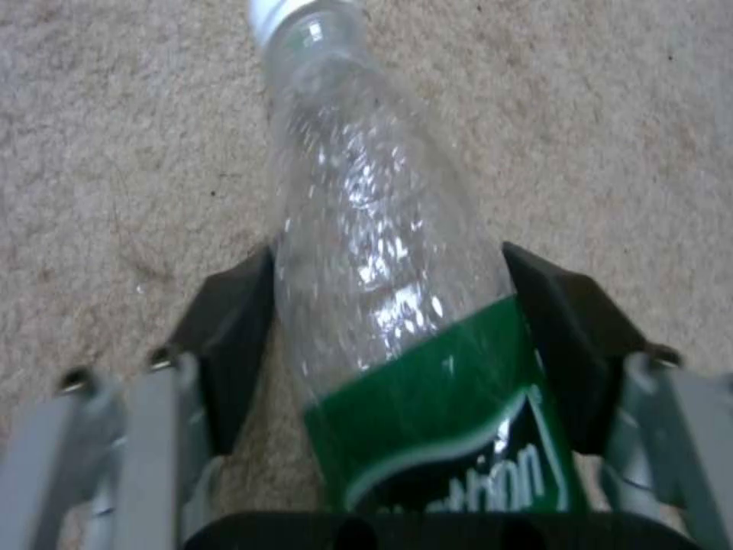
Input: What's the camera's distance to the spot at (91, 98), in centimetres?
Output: 13.1
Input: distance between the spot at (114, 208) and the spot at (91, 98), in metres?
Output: 0.033
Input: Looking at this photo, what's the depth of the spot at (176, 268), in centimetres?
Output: 12.8
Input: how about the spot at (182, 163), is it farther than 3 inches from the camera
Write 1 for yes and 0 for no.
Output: 1
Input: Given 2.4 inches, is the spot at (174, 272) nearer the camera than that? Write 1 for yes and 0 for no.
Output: 0
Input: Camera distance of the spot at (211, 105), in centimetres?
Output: 14.3
